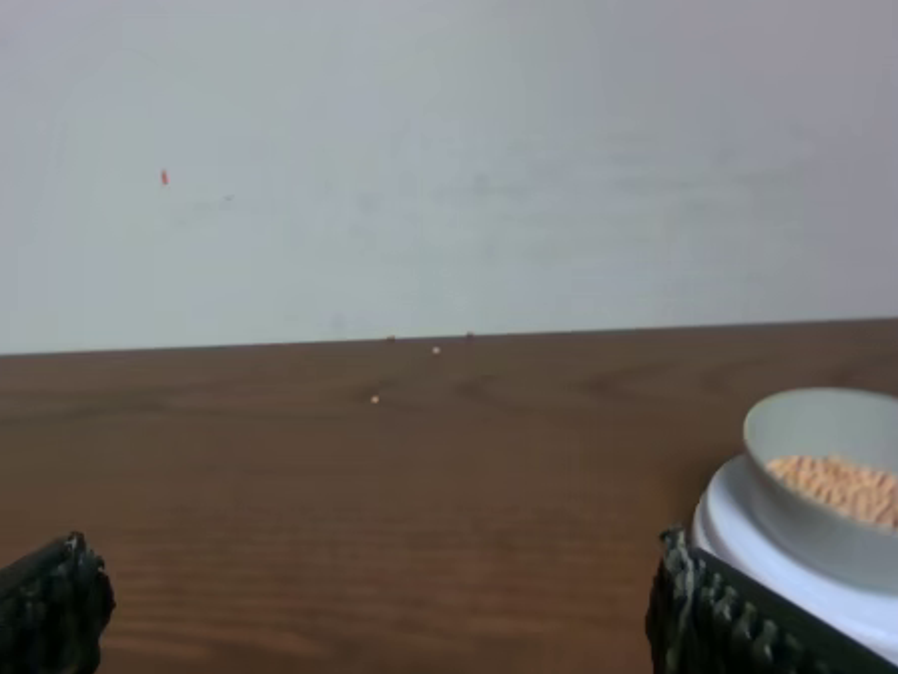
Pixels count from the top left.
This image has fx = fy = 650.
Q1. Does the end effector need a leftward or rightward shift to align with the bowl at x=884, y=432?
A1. Right

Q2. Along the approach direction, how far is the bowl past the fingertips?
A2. 22.6 cm

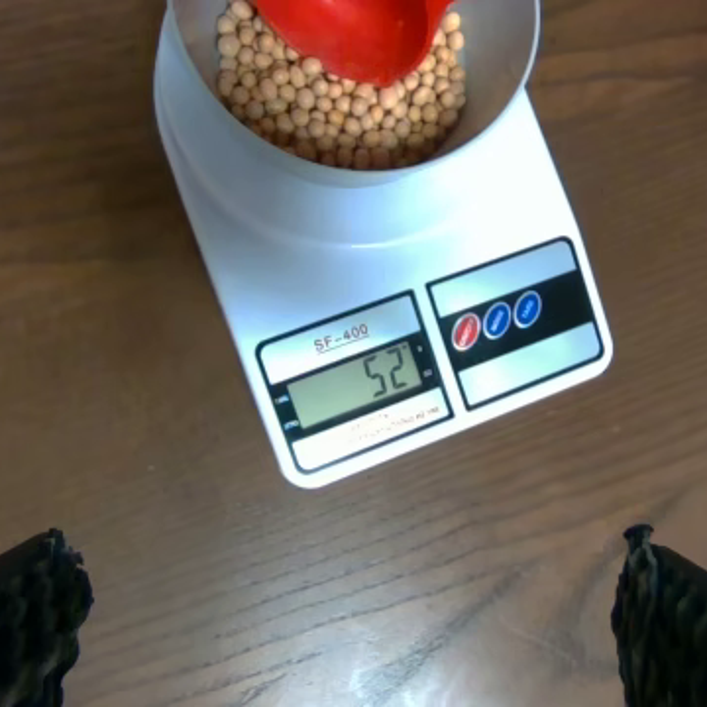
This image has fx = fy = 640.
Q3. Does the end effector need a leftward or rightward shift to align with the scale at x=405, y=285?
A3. Right

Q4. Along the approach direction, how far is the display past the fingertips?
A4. 15.7 cm

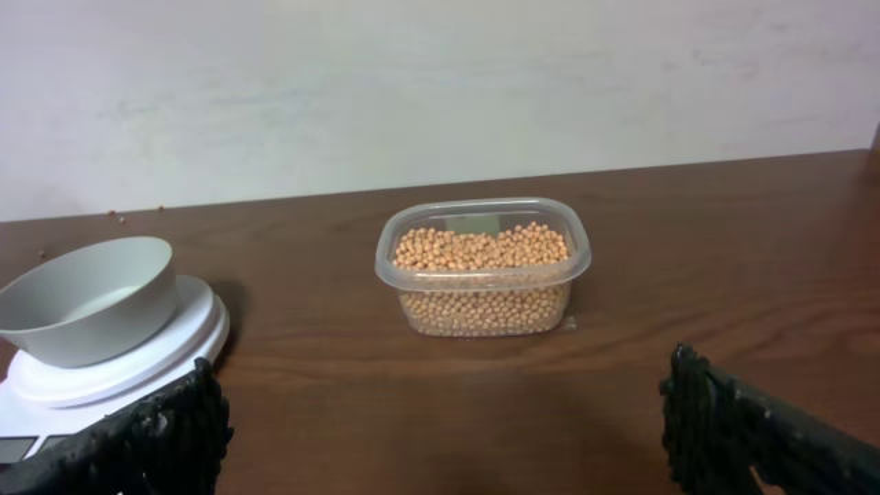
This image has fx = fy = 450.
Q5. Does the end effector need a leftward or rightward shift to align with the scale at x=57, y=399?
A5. Left

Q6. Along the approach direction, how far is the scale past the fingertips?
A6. 14.9 cm

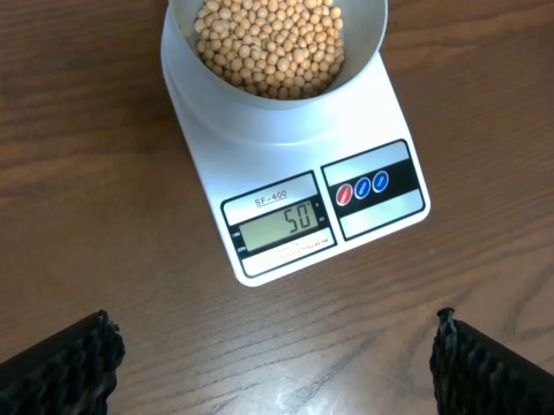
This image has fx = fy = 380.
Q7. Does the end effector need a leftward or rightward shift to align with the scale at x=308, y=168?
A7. Right

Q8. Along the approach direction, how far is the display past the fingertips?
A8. 15.6 cm

